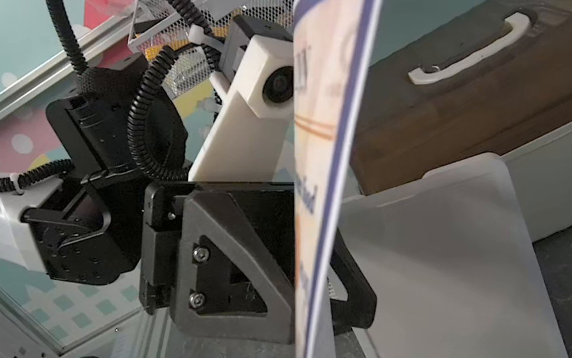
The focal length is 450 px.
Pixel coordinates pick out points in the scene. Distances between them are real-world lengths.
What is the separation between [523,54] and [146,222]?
0.380 m

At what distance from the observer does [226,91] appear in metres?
0.229

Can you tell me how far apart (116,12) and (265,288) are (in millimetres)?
566

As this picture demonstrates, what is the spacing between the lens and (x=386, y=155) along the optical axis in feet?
1.516

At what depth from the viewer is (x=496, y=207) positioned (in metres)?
0.329

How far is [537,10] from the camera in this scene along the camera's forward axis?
17.76 inches

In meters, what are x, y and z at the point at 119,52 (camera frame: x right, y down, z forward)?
(-0.243, -0.173, 0.664)

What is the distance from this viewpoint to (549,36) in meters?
0.415

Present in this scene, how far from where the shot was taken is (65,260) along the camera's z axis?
1.111 feet

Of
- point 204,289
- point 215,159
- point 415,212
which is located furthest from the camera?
point 415,212

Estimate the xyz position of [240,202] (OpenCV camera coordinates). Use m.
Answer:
(-0.022, 0.011, 0.223)

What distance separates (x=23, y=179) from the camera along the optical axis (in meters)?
0.345

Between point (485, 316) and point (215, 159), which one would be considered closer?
point (215, 159)

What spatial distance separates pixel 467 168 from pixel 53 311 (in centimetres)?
83.3

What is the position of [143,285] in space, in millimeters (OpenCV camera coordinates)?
(-73, 51, 230)

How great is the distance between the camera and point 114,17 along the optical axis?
2.084ft

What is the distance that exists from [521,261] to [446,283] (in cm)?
6.0

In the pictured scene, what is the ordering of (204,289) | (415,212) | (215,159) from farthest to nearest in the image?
1. (415,212)
2. (215,159)
3. (204,289)

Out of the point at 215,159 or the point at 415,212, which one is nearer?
the point at 215,159

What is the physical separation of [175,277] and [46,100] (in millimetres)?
582

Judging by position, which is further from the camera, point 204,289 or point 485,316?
point 485,316

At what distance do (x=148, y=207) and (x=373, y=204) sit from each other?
196 millimetres

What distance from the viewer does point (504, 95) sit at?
43.9 centimetres
